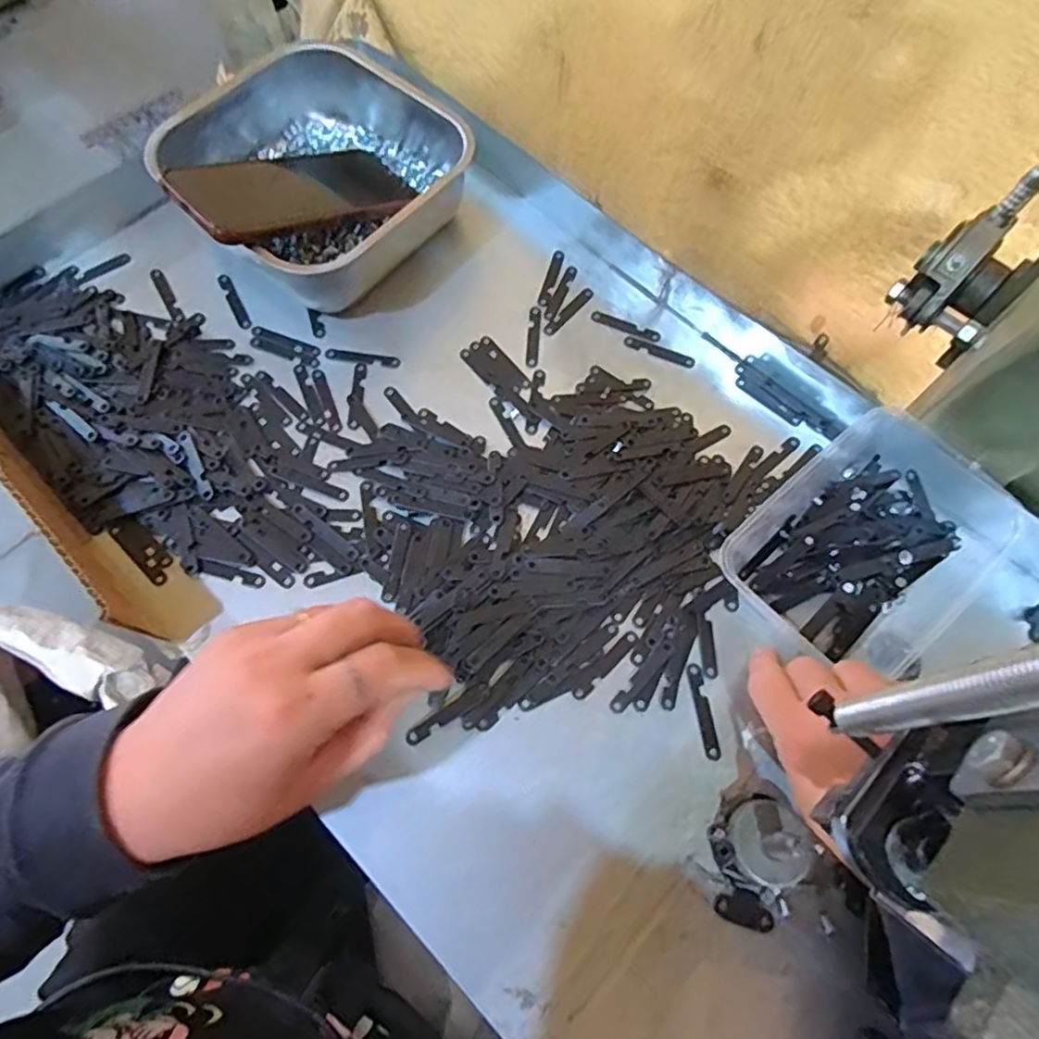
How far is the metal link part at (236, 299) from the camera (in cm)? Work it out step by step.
Opposite edges: (221, 274), (248, 330)
True size ≈ 4.5 cm
Size in the image = √((248 − 221)² + (330 − 274)²) = 62 px
Focal length ≈ 660 px
Depth = focal length × true size / size in the image = 660 × 4.5 / 62 = 47.9 cm
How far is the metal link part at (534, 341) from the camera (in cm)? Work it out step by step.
Opposite edges: (536, 306), (530, 368)
True size ≈ 4.5 cm
Size in the image = √((536 − 530)² + (368 − 306)²) = 62 px
Depth = focal length × true size / size in the image = 660 × 4.5 / 62 = 47.9 cm
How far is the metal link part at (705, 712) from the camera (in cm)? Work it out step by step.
Opposite edges: (692, 663), (714, 761)
True size ≈ 5.6 cm
Size in the image = √((714 − 692)² + (761 − 663)²) = 100 px
Depth = focal length × true size / size in the image = 660 × 5.6 / 100 = 37.0 cm
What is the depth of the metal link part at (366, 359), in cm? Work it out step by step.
Opposite edges: (324, 353), (400, 363)
True size ≈ 5.4 cm
Size in the image = √((400 − 324)² + (363 − 353)²) = 77 px
Depth = focal length × true size / size in the image = 660 × 5.4 / 77 = 46.3 cm
